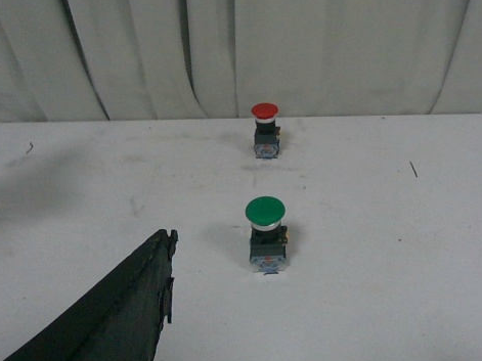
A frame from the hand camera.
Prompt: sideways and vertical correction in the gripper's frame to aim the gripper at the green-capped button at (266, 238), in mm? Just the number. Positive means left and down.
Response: [+32, +213]

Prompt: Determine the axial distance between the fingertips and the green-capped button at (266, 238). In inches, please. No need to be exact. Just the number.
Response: 9

